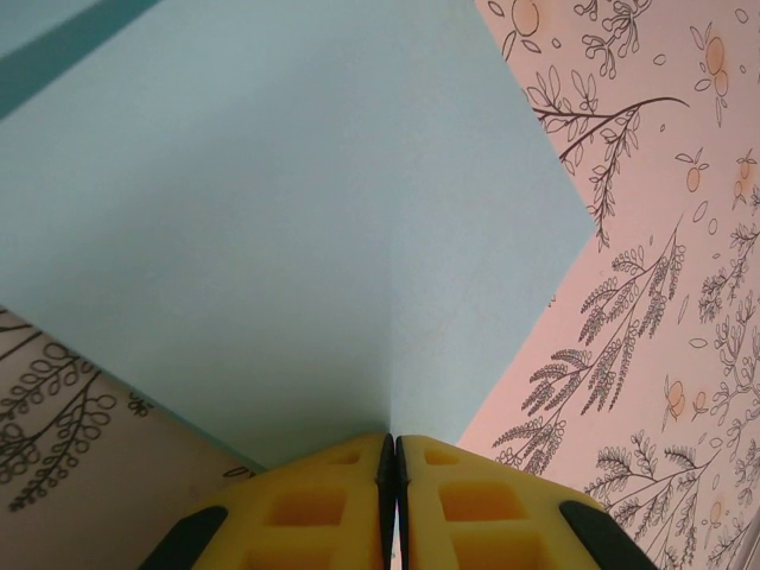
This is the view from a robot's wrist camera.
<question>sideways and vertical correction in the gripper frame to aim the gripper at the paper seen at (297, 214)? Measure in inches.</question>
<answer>left 0.7 inches, up 1.9 inches</answer>
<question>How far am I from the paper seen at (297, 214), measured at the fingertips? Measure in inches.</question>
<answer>roughly 2.0 inches</answer>
